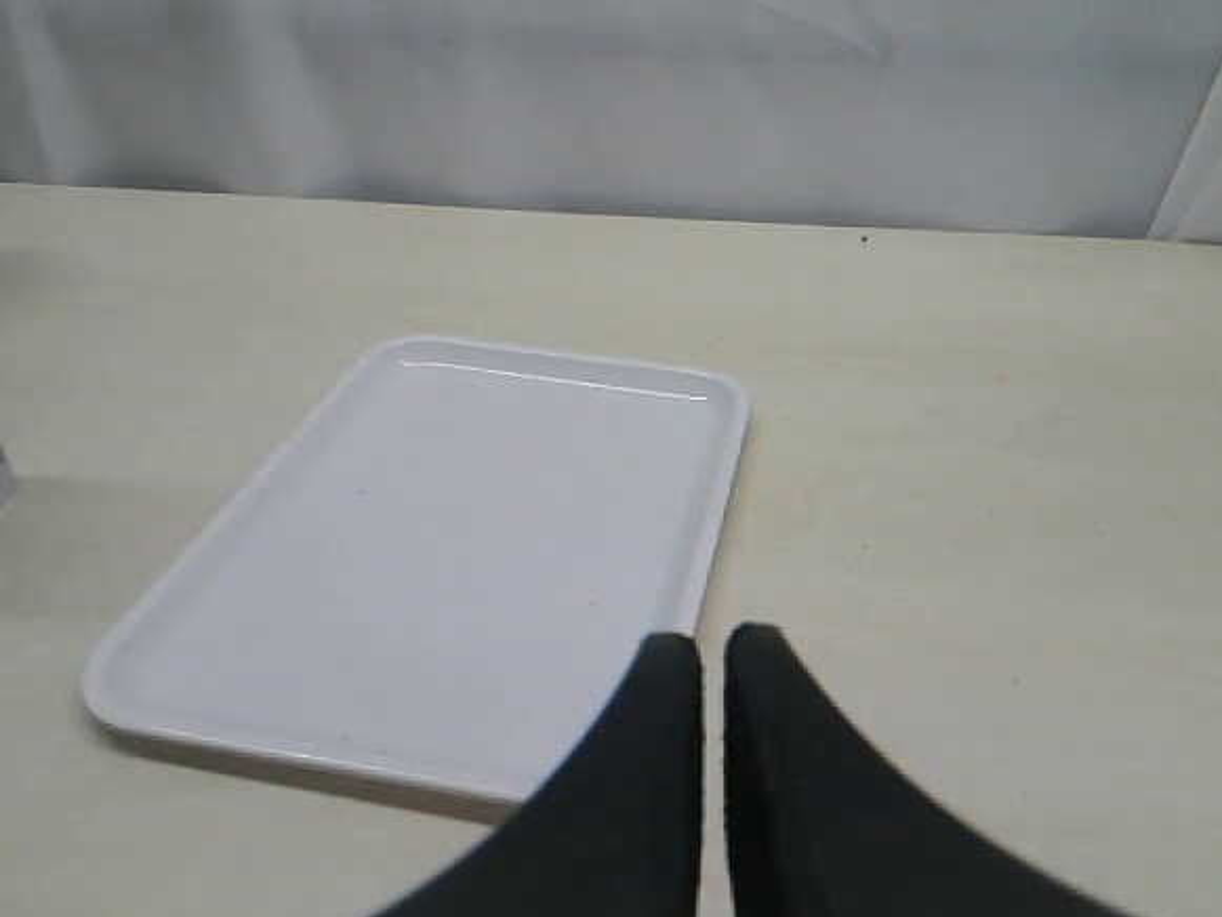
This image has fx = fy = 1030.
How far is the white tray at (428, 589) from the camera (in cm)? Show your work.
True size ≈ 19.6 cm
Opposite edges: (216, 516), (698, 604)
Size in the image = √((698 − 216)² + (604 − 516)²) = 490 px
Depth = focal length × true size ÷ size in the image = 1030 × 19.6 ÷ 490 = 41.2 cm
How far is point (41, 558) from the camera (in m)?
0.406
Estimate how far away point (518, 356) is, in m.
0.528
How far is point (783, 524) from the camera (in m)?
0.432
